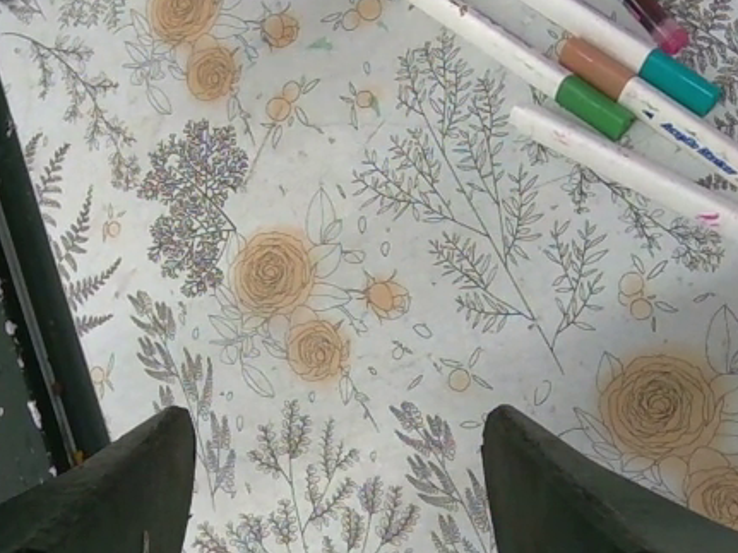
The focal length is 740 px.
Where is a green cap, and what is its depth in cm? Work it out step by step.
Location: (588, 105)
Edges: (559, 85), (626, 130)
Size in the image = sqrt((626 - 559)^2 + (130 - 85)^2) = 81 px
Physical size ≈ 3.2 cm
Distance = focal length * physical size / size in the image = 740 * 3.2 / 81 = 29.2 cm
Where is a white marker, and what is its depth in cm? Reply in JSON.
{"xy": [649, 178], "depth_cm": 28.0}
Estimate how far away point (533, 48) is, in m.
0.300
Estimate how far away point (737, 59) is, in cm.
28.3
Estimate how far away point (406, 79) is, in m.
0.327
